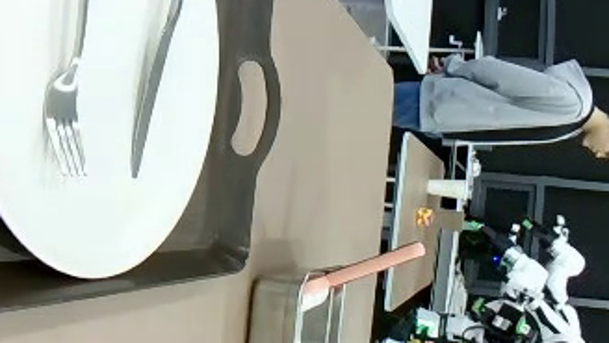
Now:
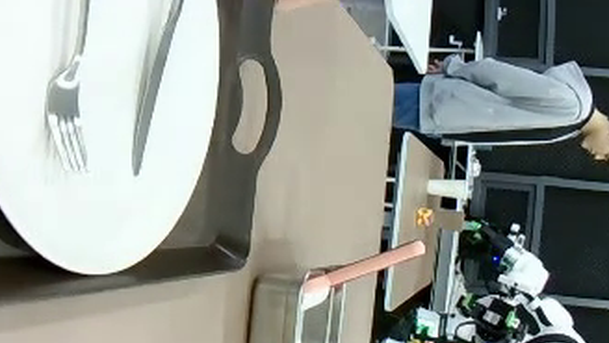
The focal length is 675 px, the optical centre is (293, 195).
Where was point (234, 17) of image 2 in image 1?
[234, 18]
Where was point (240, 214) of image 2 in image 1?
[239, 215]
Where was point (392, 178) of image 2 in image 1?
[392, 178]
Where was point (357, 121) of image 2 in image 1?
[357, 122]
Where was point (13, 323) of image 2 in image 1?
[12, 327]
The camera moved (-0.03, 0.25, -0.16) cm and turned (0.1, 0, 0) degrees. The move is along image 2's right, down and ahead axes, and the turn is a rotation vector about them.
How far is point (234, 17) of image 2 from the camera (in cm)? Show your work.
Match in image 1: (234, 18)
Lens distortion: small
With the camera's turn undone = (234, 18) rotated by (-0.1, 0, 0) degrees = (234, 19)
Disparity in y = 19 - 17 = 2 px, too small to triangulate
Depth ≈ 56.5 cm
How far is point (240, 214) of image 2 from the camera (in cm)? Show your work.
Match in image 1: (239, 215)
Lens distortion: small
With the camera's turn undone = (239, 215) rotated by (-0.1, 0, 0) degrees = (239, 216)
Disparity in y = 216 - 214 = 2 px, too small to triangulate
Depth ≈ 58.7 cm
